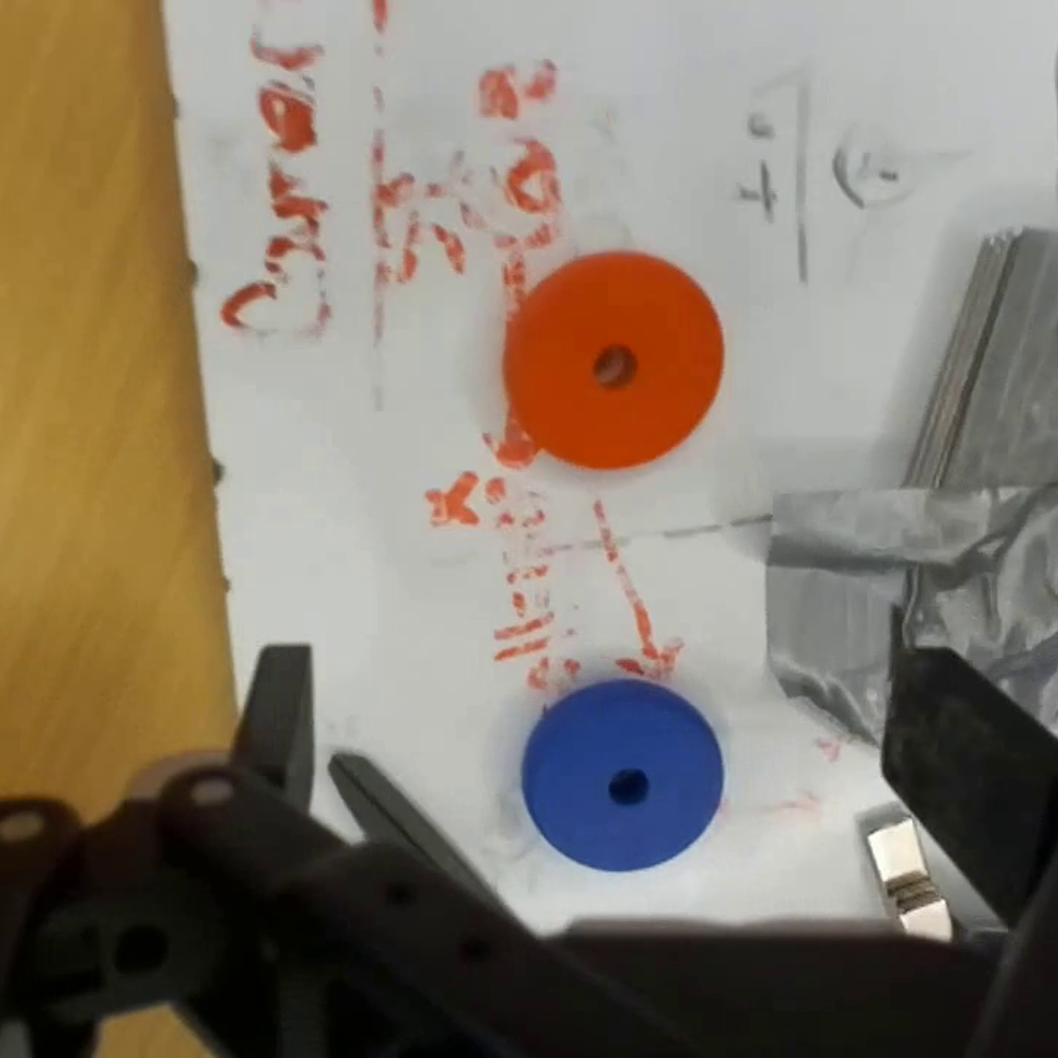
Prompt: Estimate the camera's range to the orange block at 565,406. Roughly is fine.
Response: roughly 7 in

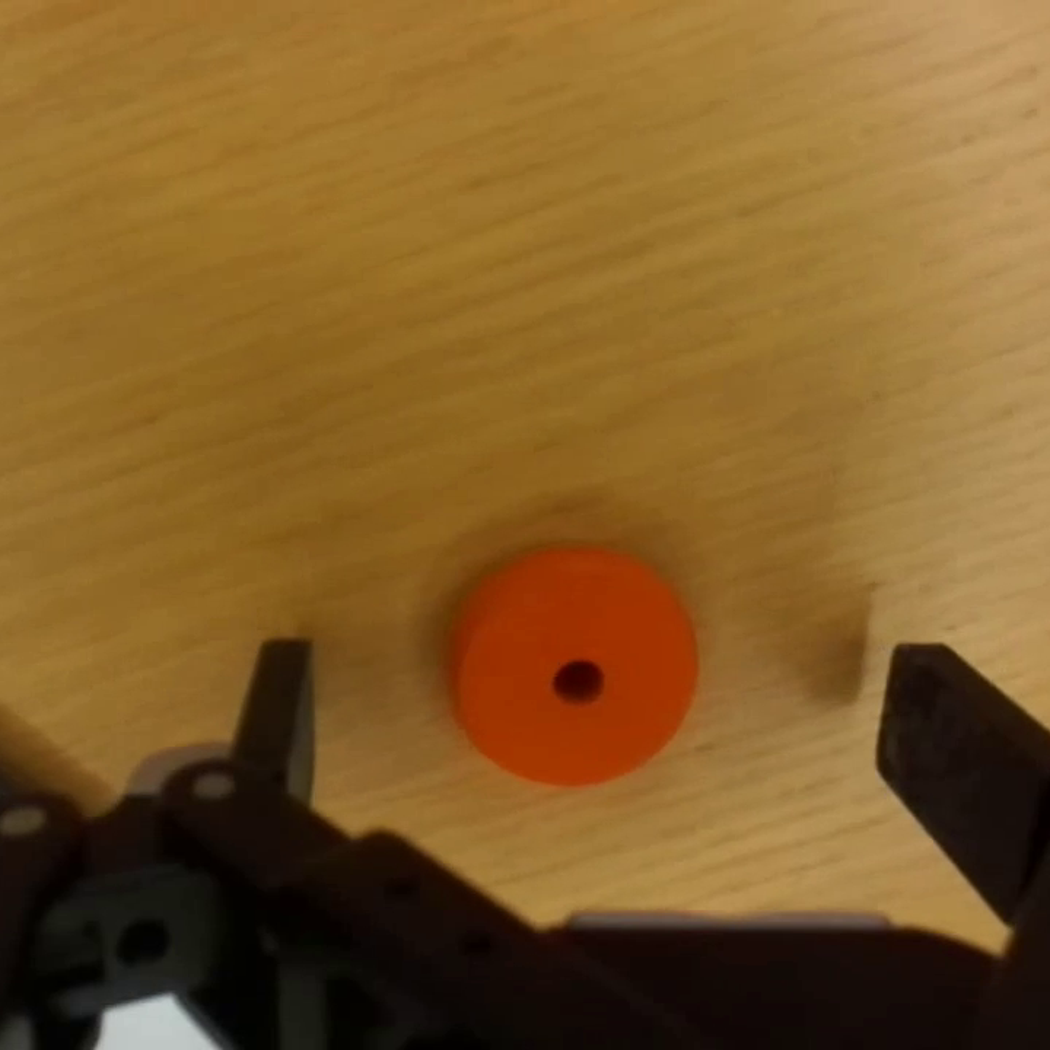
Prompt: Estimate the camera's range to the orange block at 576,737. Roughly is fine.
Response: roughly 6 in

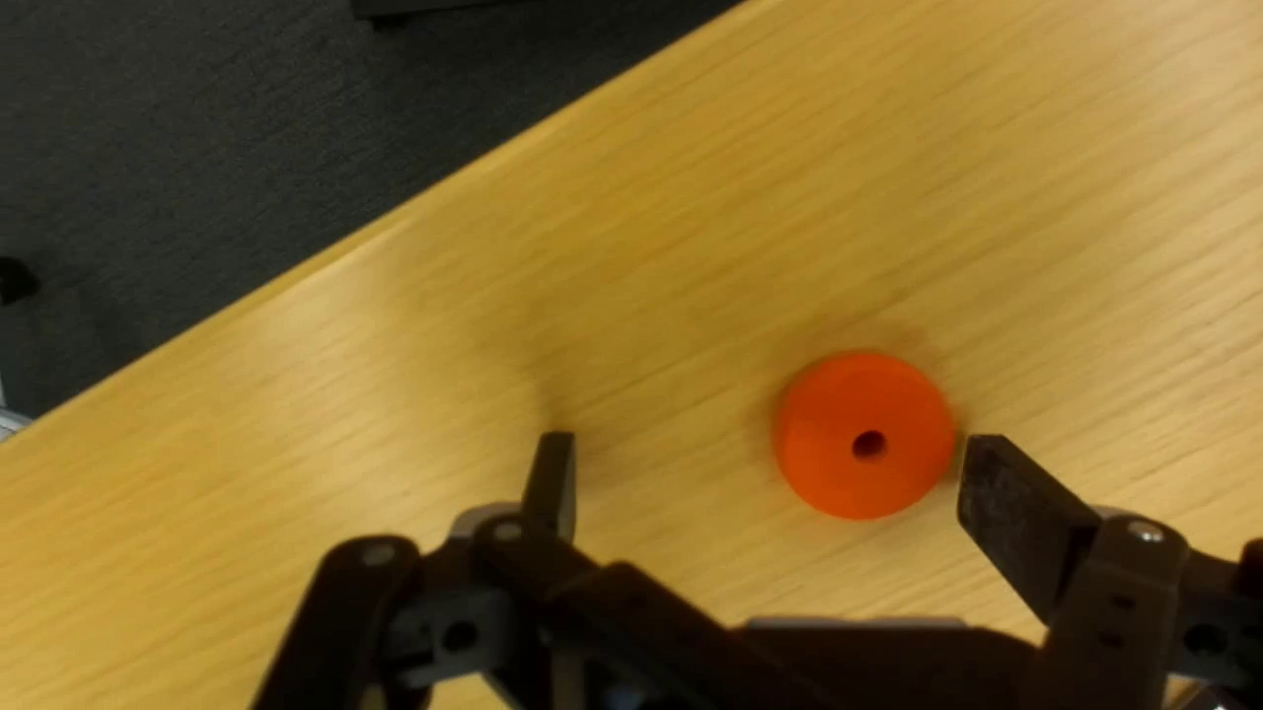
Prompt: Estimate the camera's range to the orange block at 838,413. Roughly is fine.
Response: roughly 6 in

